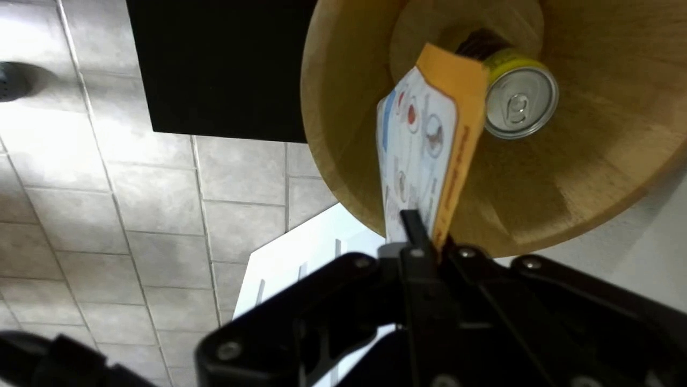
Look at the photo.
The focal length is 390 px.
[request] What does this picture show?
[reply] A black gripper holds an orange and white packet over a round wooden container with a can inside, above a grey tiled floor.
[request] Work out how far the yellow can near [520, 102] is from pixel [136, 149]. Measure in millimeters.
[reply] About 1342 mm
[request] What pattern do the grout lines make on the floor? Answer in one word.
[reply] Grid
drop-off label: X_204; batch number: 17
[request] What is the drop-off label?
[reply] X_204
